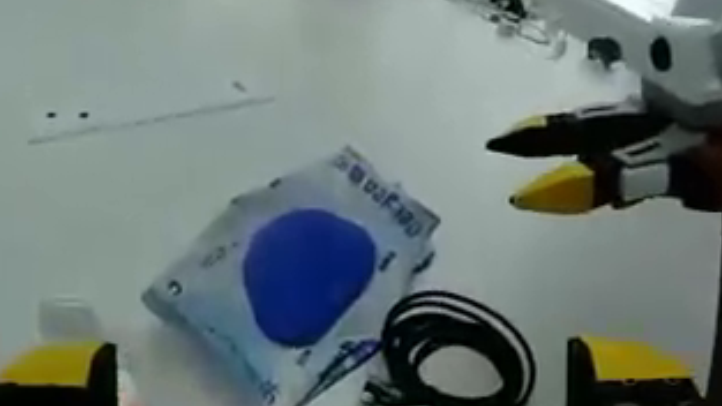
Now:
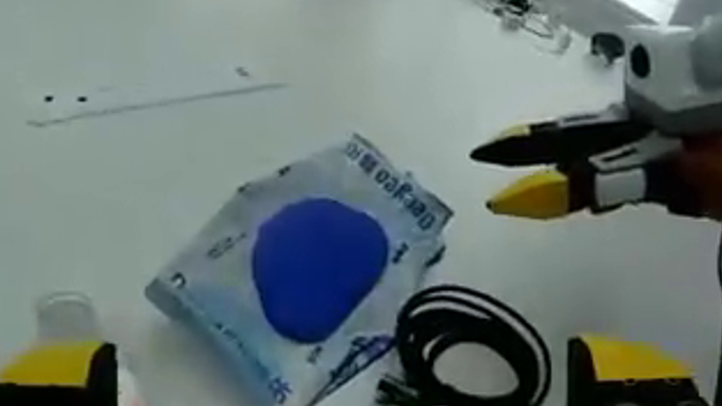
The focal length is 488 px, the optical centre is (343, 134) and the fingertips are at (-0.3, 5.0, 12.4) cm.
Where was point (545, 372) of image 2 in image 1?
[529, 373]
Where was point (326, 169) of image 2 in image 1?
[317, 181]
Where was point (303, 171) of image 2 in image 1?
[294, 183]
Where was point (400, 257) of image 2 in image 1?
[387, 264]
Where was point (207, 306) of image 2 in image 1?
[200, 312]
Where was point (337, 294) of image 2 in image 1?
[326, 300]
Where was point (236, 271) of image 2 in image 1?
[228, 278]
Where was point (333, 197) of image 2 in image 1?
[322, 207]
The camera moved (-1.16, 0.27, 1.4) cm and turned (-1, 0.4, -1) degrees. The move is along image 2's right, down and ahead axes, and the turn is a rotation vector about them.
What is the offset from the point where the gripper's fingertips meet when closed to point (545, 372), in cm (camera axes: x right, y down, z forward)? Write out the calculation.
In image 1: (529, 373)
Lens distortion: too large to triangulate
Depth by eye ≈ 28.1 cm
Right of the camera ≈ 13.7 cm
Down from the camera ≈ 16.1 cm
From the fingertips = (right, down, depth) − fingertips = (13.7, 16.1, 28.1) − (-0.3, 5.0, 12.4) = (14.0, 11.1, 15.7) cm
Would the fingertips close on that exact spot? no
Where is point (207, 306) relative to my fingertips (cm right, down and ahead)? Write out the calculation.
In image 1: (200, 312)
Lens distortion: too large to triangulate
Depth by eye ≈ 24.0 cm
Right of the camera ≈ -7.2 cm
Down from the camera ≈ 9.1 cm
From the fingertips = (right, down, depth) − fingertips = (-7.2, 9.1, 24.0) − (-0.3, 5.0, 12.4) = (-6.9, 4.1, 11.6) cm
Would the fingertips close on that exact spot? no
